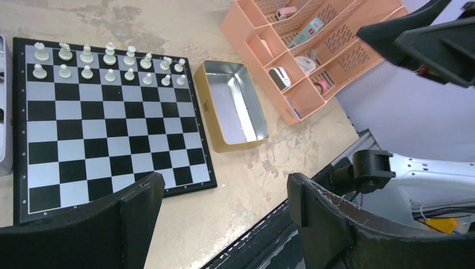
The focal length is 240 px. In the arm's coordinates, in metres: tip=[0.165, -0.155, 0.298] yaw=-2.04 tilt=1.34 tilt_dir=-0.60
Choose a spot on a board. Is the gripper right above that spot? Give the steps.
Board: pixel (104, 131)
Where the gripper would land: (143, 226)
Offset right in the picture ≈ -0.086 m
Offset up in the picture ≈ 0.134 m
Picture right, in the arm's axes = (cos(yaw), sin(yaw)) = (cos(-2.04), sin(-2.04)) = (-0.452, -0.892)
Picture up, in the arm's axes = (-sin(yaw), cos(yaw)) = (0.892, -0.452)
Move = offset right × picture right + offset up × picture up = -0.086 × (-0.452, -0.892) + 0.134 × (0.892, -0.452) = (0.158, 0.016) m
Target = tip + move = (0.165, -0.155) + (0.158, 0.016) = (0.323, -0.139) m
Distance to move = √(0.158² + 0.016²) = 0.159 m
Lined up (within 0.02 m)? 0.159 ≥ 0.02, so no
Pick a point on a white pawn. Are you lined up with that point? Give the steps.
White pawn: pixel (40, 74)
Where the gripper would land: (143, 226)
Offset right in the picture ≈ -0.188 m
Offset up in the picture ≈ 0.201 m
Picture right, in the arm's axes = (cos(yaw), sin(yaw)) = (cos(-2.04), sin(-2.04)) = (-0.452, -0.892)
Picture up, in the arm's axes = (-sin(yaw), cos(yaw)) = (0.892, -0.452)
Move = offset right × picture right + offset up × picture up = -0.188 × (-0.452, -0.892) + 0.201 × (0.892, -0.452) = (0.264, 0.077) m
Target = tip + move = (0.165, -0.155) + (0.264, 0.077) = (0.429, -0.078) m
Distance to move = √(0.264² + 0.077²) = 0.275 m
Lined up (within 0.02 m)? 0.275 ≥ 0.02, so no
